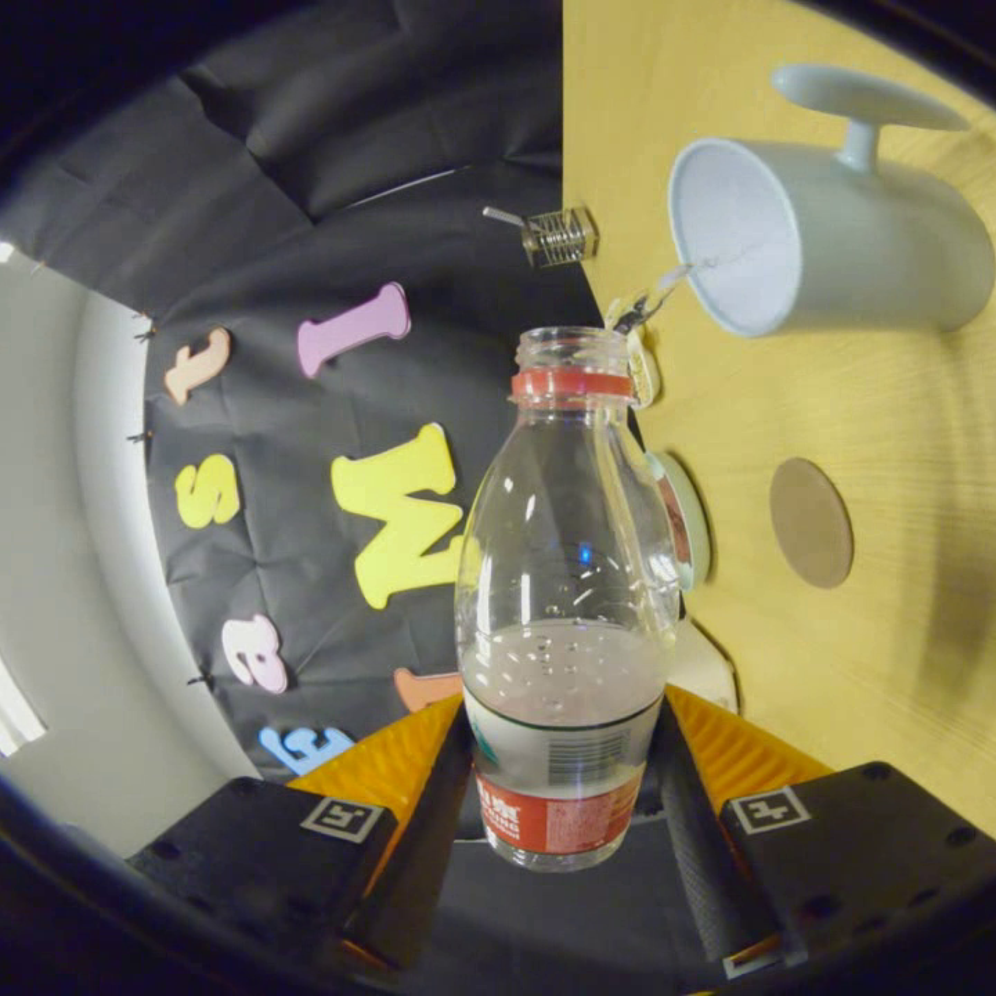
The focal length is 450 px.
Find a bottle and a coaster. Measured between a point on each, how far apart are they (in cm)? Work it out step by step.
Bottle: at (563, 581), depth ≈ 9.8 cm
Coaster: at (811, 522), depth ≈ 27.8 cm
Gap in the image plane ≈ 17.3 cm
Depth gap = 27.8 − 9.8 = 18.0 cm
Total distance = √(gap in the image plane² + depth gap²) = √(17.3² + 18.0²) = 25.0 cm
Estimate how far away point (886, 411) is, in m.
0.18
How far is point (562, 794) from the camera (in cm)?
10.0
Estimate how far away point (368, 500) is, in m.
0.88
